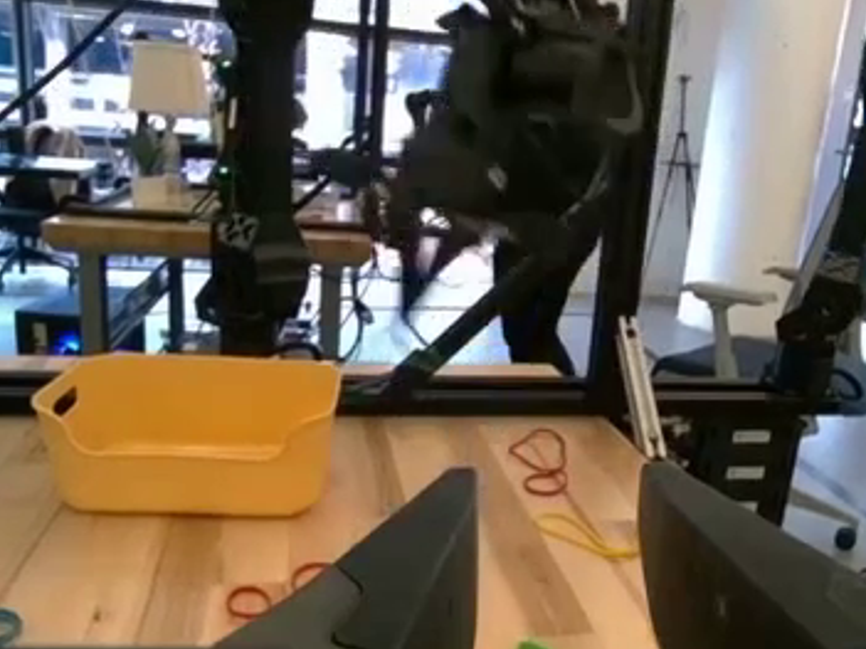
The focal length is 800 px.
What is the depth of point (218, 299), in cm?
73.1
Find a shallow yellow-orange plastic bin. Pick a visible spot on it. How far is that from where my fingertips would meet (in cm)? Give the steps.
Where the fingertips would meet: at (568, 503), depth ≈ 11.0 cm
Shallow yellow-orange plastic bin: at (183, 433), depth ≈ 67.1 cm
Ahead = object depth − fingertip depth = 67.1 − 11.0 = 56.1 cm
Right of the fingertips ≈ -27.1 cm
Down from the fingertips ≈ 3.9 cm
Straight-line distance = √(ahead² + right² + down²) = √(56.1² + (-27.1)² + 3.9²) = 62.4 cm
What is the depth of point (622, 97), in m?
0.507
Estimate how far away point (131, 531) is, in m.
0.538
